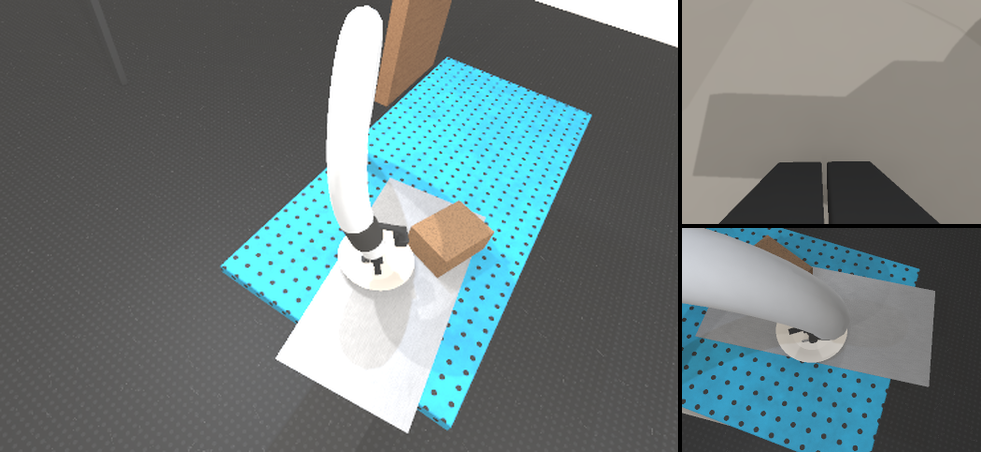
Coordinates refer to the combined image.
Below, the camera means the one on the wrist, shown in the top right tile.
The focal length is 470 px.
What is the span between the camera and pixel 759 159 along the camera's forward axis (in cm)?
9.1

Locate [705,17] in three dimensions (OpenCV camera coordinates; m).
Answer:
(-0.024, -0.018, 0.088)

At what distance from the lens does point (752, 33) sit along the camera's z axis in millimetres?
88

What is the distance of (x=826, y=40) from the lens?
8.8 centimetres

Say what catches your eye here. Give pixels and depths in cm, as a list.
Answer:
- plate [806, 56]: 8.8 cm

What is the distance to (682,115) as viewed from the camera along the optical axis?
0.090 meters

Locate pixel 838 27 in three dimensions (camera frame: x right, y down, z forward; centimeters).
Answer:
(0.1, -1.6, 8.8)

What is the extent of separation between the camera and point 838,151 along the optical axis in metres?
0.091

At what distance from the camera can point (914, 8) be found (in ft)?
0.285

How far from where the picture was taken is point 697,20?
88mm

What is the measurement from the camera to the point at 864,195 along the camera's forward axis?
0.253ft
